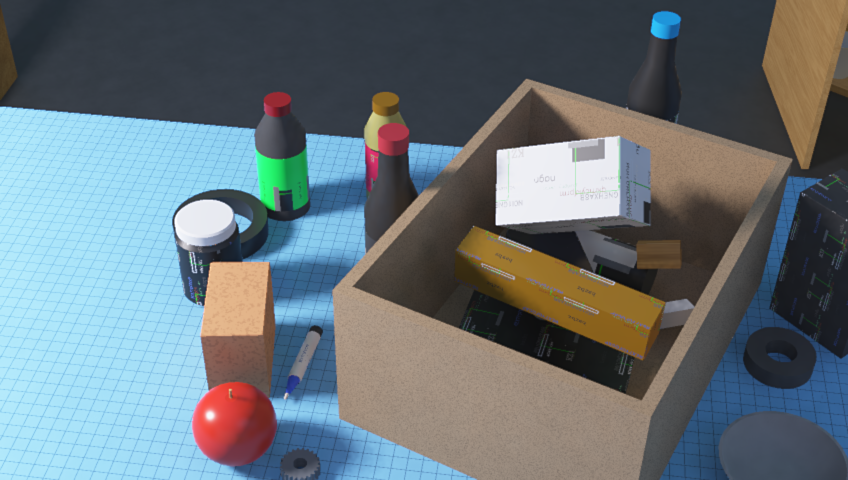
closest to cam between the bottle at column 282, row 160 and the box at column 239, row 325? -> the box
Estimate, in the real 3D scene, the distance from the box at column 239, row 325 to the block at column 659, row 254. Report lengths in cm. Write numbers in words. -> forty-four centimetres
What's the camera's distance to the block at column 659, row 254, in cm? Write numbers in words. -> one hundred twenty-five centimetres
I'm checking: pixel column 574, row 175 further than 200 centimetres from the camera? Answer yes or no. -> no
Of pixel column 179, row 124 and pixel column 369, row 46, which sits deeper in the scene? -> pixel column 369, row 46
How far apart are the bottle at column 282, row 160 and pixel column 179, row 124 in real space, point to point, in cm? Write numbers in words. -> twenty-seven centimetres
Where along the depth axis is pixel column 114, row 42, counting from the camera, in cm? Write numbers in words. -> two hundred ninety-one centimetres
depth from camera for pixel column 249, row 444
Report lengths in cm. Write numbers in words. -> one hundred ten centimetres
